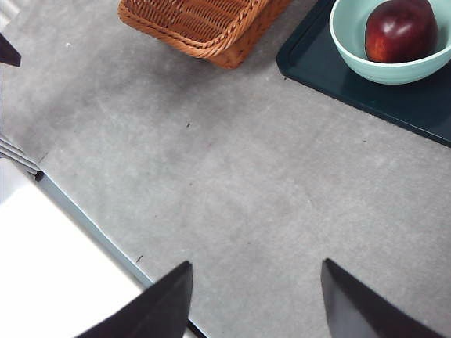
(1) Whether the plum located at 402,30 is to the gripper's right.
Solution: Yes
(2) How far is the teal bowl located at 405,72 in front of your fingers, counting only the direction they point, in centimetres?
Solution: 19.9
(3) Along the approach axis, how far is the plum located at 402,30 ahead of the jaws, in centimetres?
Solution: 21.9
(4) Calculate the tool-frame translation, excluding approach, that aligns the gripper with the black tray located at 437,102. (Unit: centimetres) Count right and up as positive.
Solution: 16.4, 2.8
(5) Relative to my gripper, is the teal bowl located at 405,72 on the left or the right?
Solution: right
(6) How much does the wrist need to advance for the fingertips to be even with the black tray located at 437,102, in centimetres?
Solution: 22.2
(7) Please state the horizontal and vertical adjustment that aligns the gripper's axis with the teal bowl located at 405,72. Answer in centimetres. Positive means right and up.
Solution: 12.2, 5.5
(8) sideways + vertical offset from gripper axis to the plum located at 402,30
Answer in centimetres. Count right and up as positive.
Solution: 12.2, 8.6
